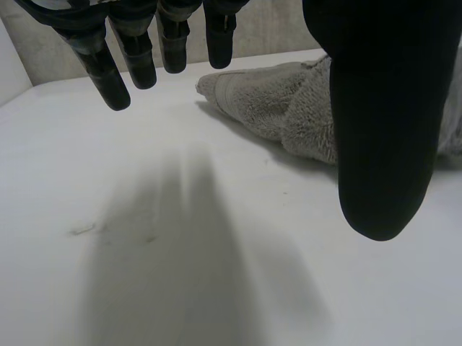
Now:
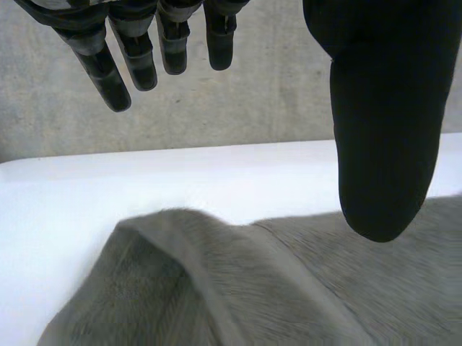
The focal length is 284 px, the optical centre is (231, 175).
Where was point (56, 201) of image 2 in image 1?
[92, 105]
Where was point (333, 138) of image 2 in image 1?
hidden
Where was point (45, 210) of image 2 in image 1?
[86, 110]
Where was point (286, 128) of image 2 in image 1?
[280, 39]
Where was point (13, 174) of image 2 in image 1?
[49, 92]
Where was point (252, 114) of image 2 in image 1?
[247, 27]
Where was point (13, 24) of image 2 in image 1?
out of view
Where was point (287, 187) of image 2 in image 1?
hidden
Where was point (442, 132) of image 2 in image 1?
hidden
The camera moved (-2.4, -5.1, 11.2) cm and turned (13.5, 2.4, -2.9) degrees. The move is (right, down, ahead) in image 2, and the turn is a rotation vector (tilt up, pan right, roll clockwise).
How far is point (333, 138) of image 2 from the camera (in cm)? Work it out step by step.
Same point in image 1: hidden, so can't triangulate
Estimated depth ≈ 67.7 cm
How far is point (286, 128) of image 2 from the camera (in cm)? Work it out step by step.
Same point in image 1: (280, 39)
Lens distortion: small
With the camera's turn undone = (280, 39) rotated by (-13.5, -2.4, 2.9) degrees = (269, 117)
Shift in x = 269 - 286 = -17 px
Pixels from centre = 269 - 231 = 38 px
Depth = (focal length * move right - pixels from centre * move ahead) / shift = (284 * (-2.4) - 38 * 11.2) / (-17) = (-681.6 - 425.6) / (-17) = -1107.2 / (-17) = 65.1 cm
